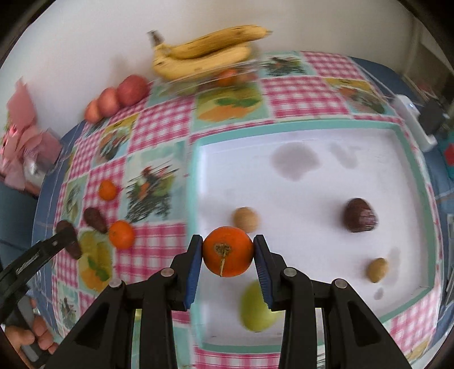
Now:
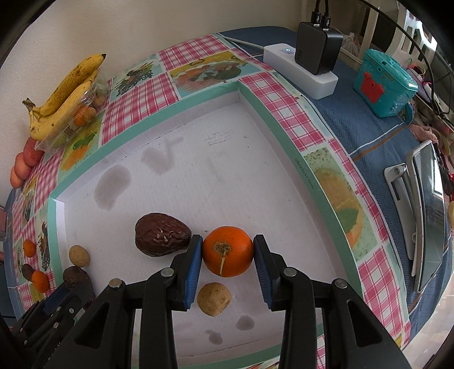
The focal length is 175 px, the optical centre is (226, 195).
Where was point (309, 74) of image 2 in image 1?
[424, 133]
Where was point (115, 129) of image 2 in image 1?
[288, 108]
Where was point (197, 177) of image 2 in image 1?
[372, 182]
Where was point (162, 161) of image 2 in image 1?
[348, 159]
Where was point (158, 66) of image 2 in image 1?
[308, 67]
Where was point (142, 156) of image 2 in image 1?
[329, 147]
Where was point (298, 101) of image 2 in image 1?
[417, 151]
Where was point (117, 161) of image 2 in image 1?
[302, 140]
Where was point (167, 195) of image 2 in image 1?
[354, 187]
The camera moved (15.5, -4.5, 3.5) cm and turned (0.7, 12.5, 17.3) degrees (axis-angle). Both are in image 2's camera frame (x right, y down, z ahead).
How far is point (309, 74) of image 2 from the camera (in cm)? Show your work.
In image 1: (424, 133)
Lens distortion: too large to triangulate
Depth by eye: about 16.0 cm
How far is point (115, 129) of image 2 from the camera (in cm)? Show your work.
In image 1: (288, 108)
Lens distortion: too large to triangulate
Depth by eye: about 19.4 cm
